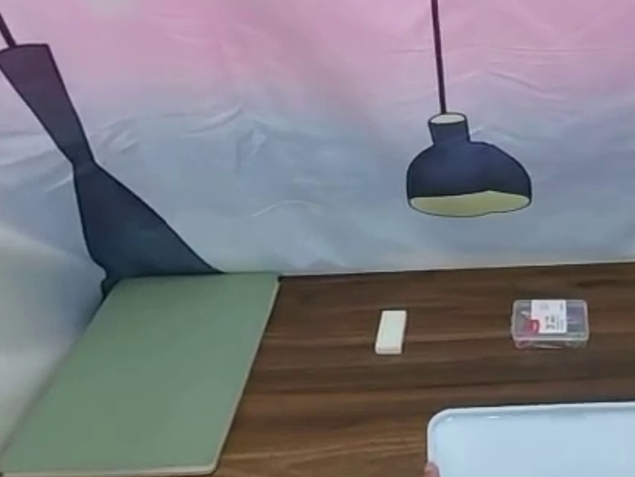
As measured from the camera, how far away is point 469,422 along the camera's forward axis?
524 mm

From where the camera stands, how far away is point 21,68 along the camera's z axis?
0.607m

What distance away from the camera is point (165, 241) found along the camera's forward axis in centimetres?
76.1

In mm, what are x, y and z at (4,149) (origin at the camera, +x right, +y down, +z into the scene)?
(-239, -78, 647)

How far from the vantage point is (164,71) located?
61.5cm

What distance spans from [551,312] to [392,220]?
0.178 m

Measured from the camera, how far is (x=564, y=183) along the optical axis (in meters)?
0.621

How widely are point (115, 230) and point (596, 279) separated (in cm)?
47.5

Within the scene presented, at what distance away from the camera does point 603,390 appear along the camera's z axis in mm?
589

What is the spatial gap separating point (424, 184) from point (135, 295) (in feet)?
1.154

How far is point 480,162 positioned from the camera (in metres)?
0.607

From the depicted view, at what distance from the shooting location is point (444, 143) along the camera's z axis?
59.2 centimetres

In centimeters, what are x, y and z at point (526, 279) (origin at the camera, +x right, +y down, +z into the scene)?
(21.5, 4.7, 73.2)

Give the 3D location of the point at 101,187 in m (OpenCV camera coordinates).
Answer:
(-0.184, -0.051, 0.706)

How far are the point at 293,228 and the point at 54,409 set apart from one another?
264 mm

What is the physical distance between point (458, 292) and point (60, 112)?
1.283 feet

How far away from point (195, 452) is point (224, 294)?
0.206 meters

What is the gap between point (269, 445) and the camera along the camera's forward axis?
2.071 feet
